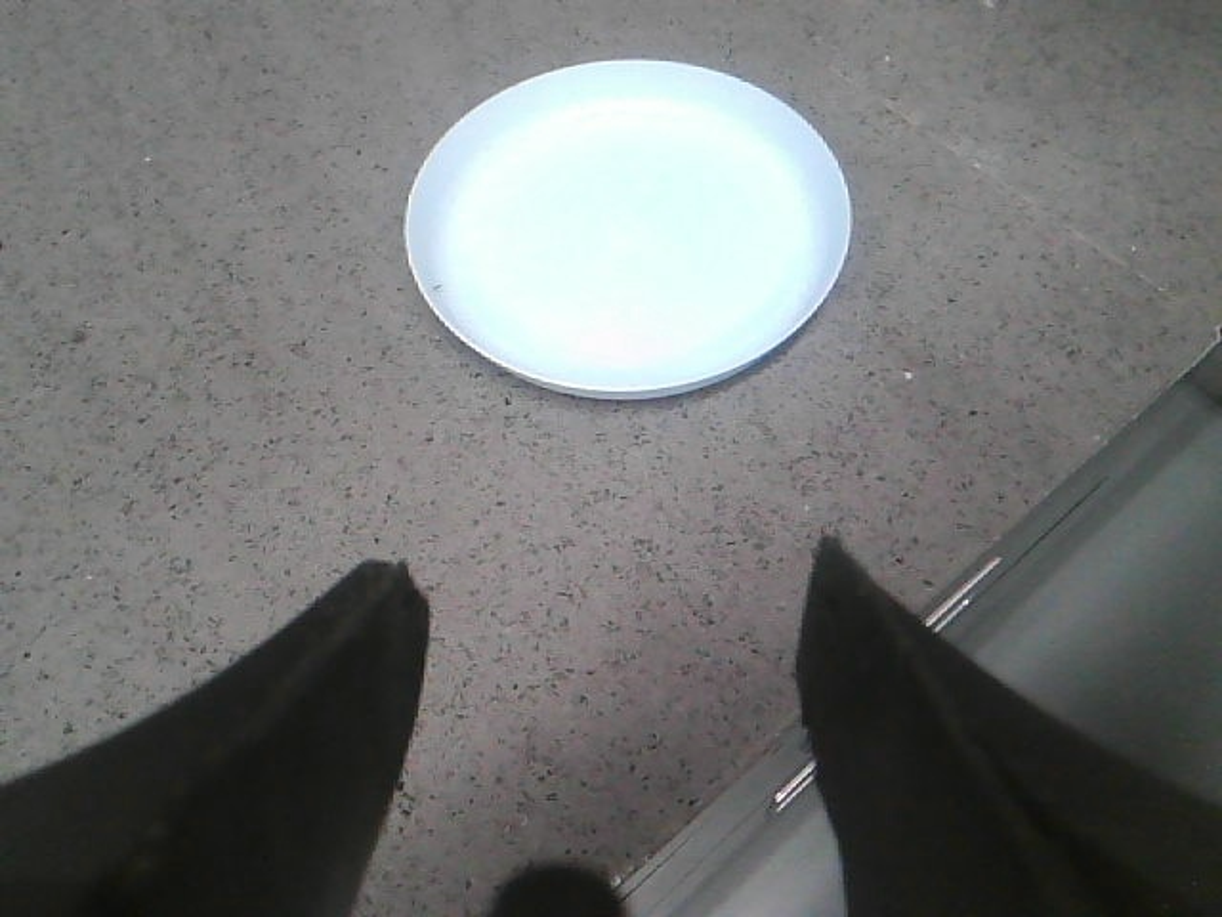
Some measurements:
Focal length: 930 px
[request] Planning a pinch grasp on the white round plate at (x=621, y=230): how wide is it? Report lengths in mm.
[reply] Approximately 182 millimetres.
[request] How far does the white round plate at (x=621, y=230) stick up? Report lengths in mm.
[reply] Approximately 18 millimetres.
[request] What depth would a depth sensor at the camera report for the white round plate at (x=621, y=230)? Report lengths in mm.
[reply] Approximately 404 millimetres.
